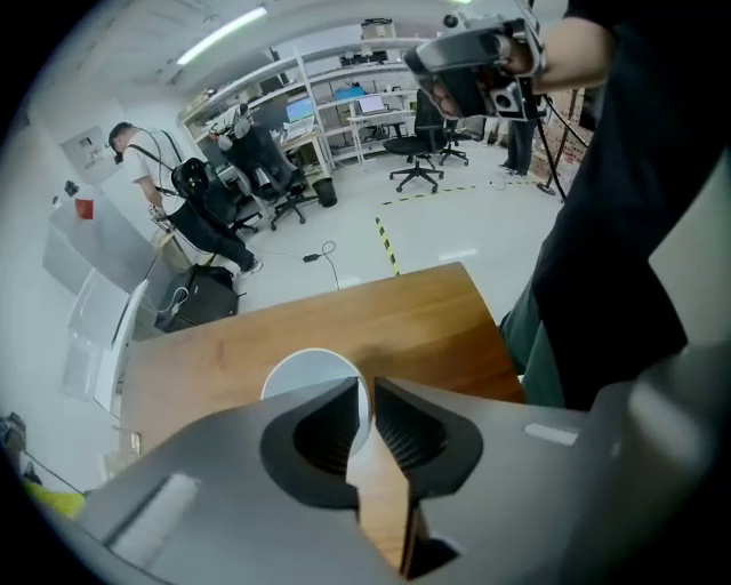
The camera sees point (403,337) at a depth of 19.3 cm.
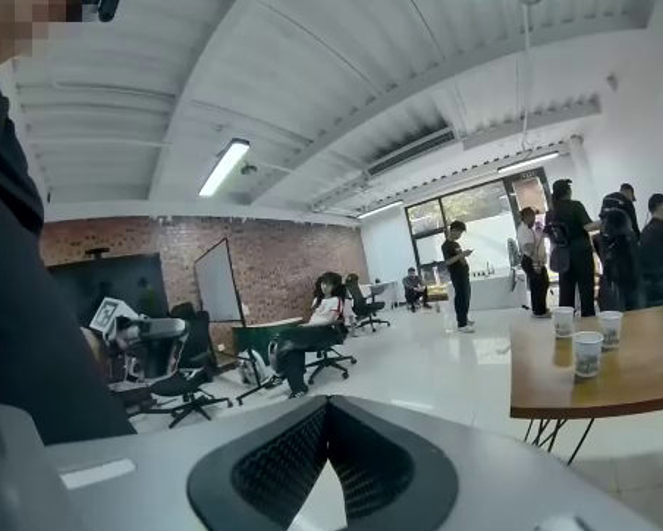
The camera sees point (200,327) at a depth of 195.8 cm.
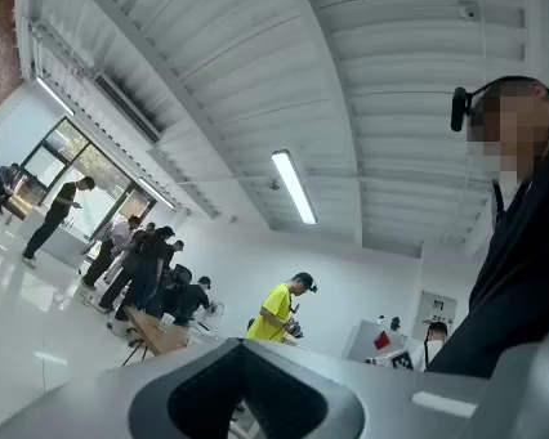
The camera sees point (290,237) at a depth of 361.8 cm.
